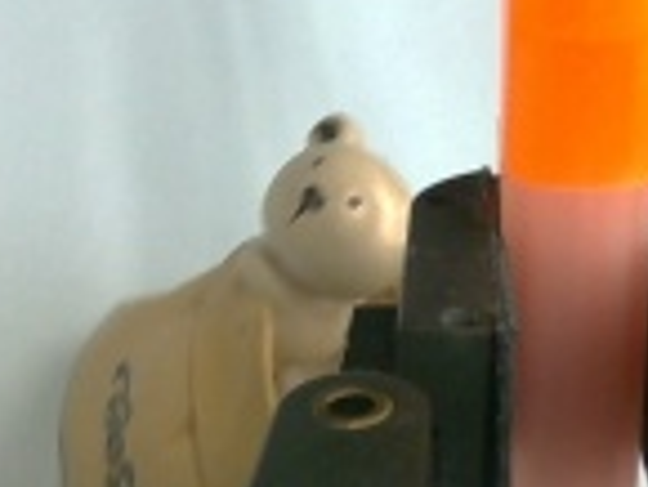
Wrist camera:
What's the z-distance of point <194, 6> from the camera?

31.4 cm

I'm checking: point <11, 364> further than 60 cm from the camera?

no

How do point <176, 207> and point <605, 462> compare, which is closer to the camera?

point <605, 462>

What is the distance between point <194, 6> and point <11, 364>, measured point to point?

13.7 cm

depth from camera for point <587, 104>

7.2 cm

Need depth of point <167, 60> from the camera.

29.6 cm

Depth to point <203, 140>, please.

29.0 cm

